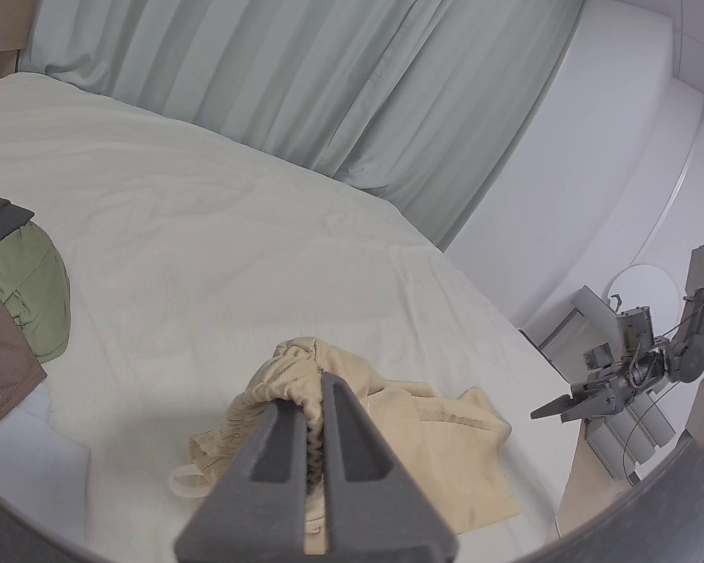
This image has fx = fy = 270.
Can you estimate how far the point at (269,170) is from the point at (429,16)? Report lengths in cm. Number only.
105.0

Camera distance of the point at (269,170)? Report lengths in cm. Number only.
89.5

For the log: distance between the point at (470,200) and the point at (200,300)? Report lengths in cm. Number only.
210.6

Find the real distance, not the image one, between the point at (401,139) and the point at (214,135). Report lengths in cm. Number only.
96.5

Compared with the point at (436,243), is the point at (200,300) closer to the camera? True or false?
True.

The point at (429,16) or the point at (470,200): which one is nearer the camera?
point at (429,16)

